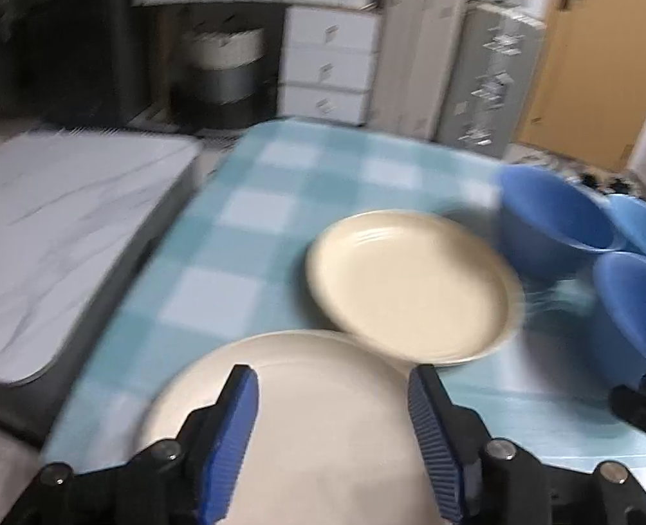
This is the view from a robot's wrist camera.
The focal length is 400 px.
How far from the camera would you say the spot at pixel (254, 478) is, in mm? About 222 mm
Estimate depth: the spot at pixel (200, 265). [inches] About 14.6 in
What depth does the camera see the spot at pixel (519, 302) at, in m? About 0.383 m
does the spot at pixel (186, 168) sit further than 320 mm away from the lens Yes
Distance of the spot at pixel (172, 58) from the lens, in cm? About 155.8 cm
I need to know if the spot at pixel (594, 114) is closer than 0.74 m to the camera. No
